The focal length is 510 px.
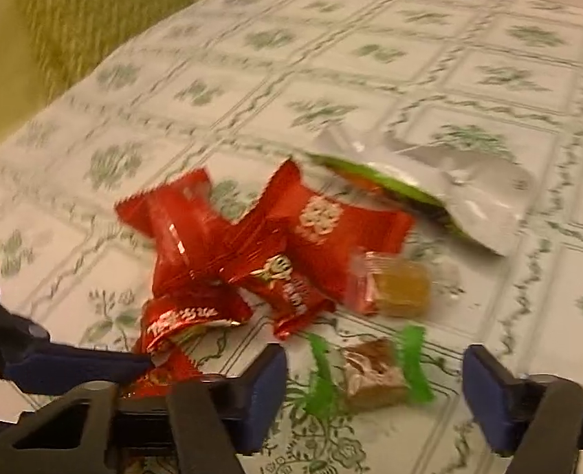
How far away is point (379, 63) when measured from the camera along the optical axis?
345 millimetres

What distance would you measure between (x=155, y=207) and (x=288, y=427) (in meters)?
0.113

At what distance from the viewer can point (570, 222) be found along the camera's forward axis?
0.694 feet

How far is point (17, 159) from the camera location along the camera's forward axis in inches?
13.58

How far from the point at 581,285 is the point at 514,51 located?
0.224 meters

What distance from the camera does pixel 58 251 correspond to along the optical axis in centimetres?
26.3

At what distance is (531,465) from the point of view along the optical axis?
62 mm

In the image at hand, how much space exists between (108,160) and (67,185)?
0.032 m

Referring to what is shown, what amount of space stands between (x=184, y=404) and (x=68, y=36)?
116.1cm

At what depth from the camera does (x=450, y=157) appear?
0.227 meters

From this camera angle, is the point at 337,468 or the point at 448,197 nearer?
the point at 337,468

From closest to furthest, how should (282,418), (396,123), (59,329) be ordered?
(282,418), (59,329), (396,123)

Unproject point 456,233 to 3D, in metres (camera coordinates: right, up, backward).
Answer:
(0.073, 0.001, -0.221)

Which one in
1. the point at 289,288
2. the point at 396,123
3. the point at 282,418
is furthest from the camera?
the point at 396,123

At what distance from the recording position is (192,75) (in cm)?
38.5

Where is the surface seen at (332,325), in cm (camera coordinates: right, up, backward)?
(1.6, -3.4, -20.0)

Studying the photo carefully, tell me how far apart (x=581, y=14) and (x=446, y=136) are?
0.256m

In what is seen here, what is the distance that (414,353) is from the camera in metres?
0.167

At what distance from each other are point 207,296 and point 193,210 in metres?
0.040

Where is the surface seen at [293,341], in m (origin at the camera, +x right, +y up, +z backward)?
(0.000, -0.040, -0.197)

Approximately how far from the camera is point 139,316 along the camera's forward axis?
0.219m

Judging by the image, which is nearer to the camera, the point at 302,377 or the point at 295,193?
the point at 302,377

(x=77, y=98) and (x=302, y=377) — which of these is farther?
(x=77, y=98)
